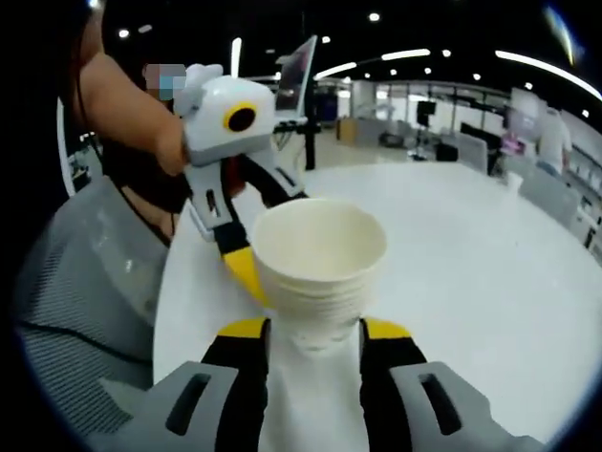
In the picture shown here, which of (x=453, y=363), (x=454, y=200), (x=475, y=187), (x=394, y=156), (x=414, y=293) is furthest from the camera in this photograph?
(x=394, y=156)

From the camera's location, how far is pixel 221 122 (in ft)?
0.43

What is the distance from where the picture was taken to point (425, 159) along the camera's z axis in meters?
3.98

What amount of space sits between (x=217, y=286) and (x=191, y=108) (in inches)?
7.39

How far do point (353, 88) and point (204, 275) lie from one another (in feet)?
21.65

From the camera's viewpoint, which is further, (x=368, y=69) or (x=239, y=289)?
(x=368, y=69)

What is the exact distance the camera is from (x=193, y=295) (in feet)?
0.66

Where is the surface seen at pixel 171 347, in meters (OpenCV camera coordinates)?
(-0.130, 0.117, 0.142)

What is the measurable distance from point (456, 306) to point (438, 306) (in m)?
0.03

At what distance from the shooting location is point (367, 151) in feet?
15.31

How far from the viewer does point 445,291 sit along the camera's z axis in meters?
0.18

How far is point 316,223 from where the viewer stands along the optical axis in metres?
0.13

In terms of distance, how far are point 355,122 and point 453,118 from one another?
291.6 cm

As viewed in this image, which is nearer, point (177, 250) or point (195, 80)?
point (195, 80)

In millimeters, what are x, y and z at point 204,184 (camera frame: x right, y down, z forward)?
(-83, -35, 157)

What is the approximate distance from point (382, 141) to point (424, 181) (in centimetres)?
536.4

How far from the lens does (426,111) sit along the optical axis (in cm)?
322.7

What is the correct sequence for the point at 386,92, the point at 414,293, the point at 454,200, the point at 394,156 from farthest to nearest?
the point at 386,92 → the point at 394,156 → the point at 454,200 → the point at 414,293

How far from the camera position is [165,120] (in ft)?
0.55

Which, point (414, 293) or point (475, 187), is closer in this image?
point (414, 293)

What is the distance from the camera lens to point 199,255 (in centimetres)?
26.4

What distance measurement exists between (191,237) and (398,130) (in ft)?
20.75

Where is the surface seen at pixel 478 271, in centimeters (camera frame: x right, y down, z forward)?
(25.2, 6.4, 20.0)
